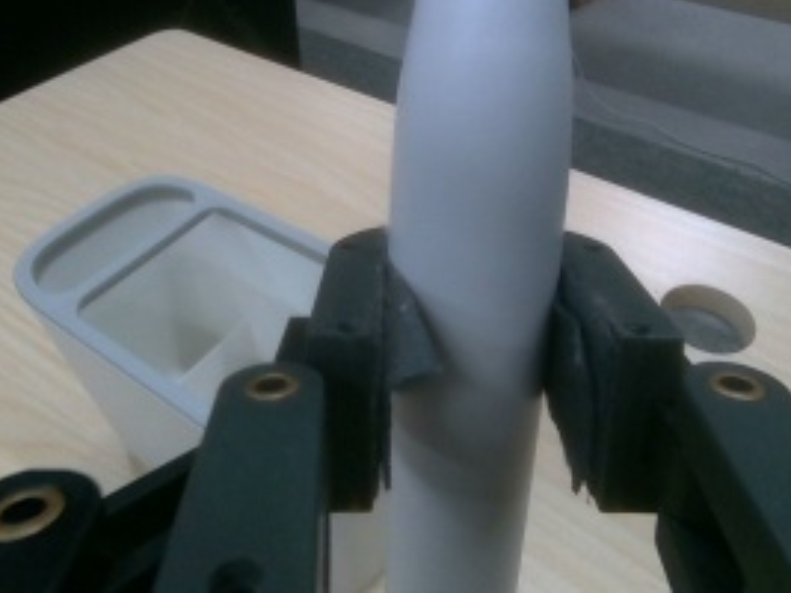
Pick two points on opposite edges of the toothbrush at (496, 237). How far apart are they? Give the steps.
Actual size ~ 2.4 cm
Opposite edges: (388, 232), (560, 241)
Size in pixels = sqrt((560 - 388)**2 + (241 - 232)**2) = 172 px
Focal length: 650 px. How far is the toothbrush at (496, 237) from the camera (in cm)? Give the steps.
Depth = focal length * actual size / size in pixels = 650 * 2.4 / 172 = 9.1 cm
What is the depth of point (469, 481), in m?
0.098
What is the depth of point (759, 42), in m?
2.014
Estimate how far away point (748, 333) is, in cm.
35.6
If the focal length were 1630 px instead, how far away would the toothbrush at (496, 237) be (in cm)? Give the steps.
Depth = focal length * actual size / size in pixels = 1630 * 2.4 / 172 = 22.7 cm
